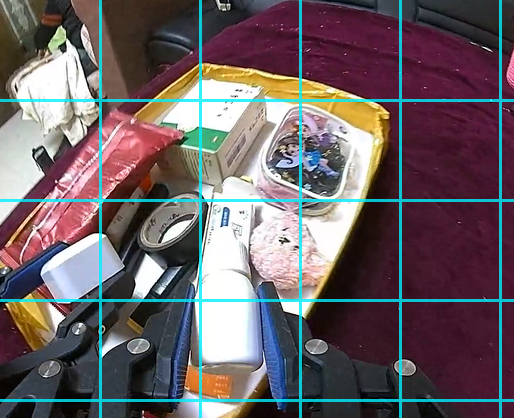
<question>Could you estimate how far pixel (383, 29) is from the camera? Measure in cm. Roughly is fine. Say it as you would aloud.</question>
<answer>forty-seven centimetres</answer>
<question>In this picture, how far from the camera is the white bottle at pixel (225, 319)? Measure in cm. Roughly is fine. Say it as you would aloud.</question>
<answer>ten centimetres</answer>
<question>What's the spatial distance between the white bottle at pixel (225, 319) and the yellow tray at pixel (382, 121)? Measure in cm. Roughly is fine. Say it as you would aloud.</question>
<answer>twenty-two centimetres</answer>
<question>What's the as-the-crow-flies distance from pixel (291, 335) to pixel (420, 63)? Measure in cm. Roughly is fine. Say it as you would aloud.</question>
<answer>forty-eight centimetres</answer>
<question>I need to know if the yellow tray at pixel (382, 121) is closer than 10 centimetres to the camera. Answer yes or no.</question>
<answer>no</answer>
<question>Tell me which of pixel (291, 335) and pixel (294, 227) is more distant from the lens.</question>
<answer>pixel (294, 227)</answer>
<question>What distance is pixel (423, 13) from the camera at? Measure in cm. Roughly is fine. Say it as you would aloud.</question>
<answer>ninety-eight centimetres</answer>
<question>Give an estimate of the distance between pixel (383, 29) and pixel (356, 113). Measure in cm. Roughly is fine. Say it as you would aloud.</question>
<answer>thirty-seven centimetres</answer>
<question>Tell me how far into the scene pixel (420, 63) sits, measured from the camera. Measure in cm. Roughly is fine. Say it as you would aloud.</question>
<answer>thirty-nine centimetres</answer>
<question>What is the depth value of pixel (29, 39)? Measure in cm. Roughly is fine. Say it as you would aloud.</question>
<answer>one hundred ninety-one centimetres</answer>
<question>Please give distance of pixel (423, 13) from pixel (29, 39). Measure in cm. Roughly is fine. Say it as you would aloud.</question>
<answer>three hundred twenty-two centimetres</answer>
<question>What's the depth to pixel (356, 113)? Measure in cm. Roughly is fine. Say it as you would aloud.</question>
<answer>twenty-six centimetres</answer>
